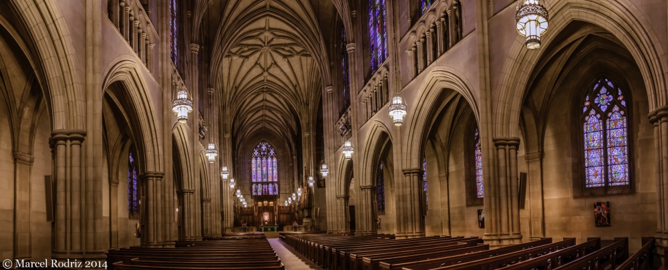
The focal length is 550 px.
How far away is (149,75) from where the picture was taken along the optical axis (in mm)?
20672

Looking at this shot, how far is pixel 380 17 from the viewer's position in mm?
28859

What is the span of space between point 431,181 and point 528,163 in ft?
28.3

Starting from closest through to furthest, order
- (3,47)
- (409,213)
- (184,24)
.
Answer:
(3,47)
(409,213)
(184,24)

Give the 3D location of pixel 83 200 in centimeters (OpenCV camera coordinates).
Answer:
(-603, 157, 1327)

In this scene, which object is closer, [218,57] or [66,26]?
[66,26]

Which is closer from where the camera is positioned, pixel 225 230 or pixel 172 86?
pixel 172 86

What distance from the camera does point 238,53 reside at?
49.7 meters

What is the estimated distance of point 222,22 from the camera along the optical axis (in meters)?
39.1

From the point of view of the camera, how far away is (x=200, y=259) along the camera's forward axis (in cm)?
1107

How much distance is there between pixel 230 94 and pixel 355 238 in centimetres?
3501

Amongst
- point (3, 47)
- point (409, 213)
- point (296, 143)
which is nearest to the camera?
point (3, 47)

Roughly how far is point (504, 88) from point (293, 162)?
56934 mm

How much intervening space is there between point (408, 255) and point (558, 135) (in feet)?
37.4

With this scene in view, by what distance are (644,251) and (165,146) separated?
17094mm

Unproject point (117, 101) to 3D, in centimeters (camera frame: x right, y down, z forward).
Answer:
(-806, -125, 2052)

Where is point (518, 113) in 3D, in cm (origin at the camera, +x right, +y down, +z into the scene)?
(563, -64, 1681)

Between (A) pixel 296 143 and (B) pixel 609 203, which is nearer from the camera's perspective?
(B) pixel 609 203

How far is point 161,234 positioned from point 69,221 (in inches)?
332

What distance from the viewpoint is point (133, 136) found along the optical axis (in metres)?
20.9

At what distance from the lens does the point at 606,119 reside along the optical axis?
1938cm

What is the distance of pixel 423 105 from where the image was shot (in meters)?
22.7

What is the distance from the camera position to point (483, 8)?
17.6m
